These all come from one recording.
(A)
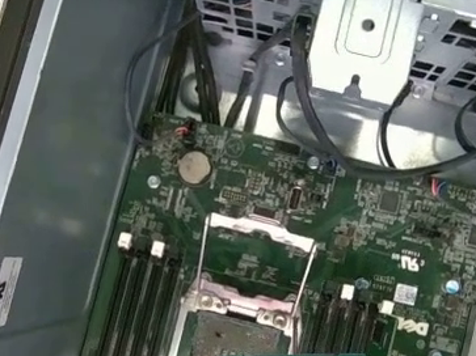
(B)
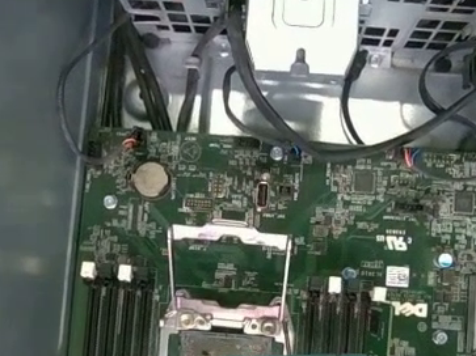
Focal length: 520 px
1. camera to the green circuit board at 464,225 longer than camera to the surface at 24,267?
Yes.
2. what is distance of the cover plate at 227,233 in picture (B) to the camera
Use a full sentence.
The depth of the cover plate at 227,233 in picture (B) is 11.8 inches.
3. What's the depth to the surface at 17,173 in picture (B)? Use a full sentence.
The camera is separated from the surface at 17,173 in picture (B) by 9.3 inches.
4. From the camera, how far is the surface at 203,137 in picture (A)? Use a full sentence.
The distance from the camera to the surface at 203,137 in picture (A) is 13.2 inches.
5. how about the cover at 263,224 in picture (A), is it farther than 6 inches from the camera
Yes.
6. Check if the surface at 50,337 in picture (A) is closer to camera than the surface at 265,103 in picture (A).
Yes.
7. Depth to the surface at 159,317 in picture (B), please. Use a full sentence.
The distance between the camera and the surface at 159,317 in picture (B) comes out to 11.5 inches.
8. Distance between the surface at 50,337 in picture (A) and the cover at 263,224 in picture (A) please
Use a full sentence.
In the real scene, the surface at 50,337 in picture (A) and the cover at 263,224 in picture (A) are separated by 5.0 inches, point to point.
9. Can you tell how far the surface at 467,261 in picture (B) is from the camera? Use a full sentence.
The surface at 467,261 in picture (B) sits 11.3 inches from the camera.
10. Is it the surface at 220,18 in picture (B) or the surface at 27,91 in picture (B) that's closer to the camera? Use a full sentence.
Between the surface at 27,91 in picture (B) and the surface at 220,18 in picture (B), the nearer to the camera turns out to be the surface at 27,91 in picture (B).
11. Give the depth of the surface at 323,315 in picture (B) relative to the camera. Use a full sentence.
The depth of the surface at 323,315 in picture (B) is 11.2 inches.
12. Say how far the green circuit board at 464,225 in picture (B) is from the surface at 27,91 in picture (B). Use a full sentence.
Between the green circuit board at 464,225 in picture (B) and the surface at 27,91 in picture (B), the distance is 9.4 inches.
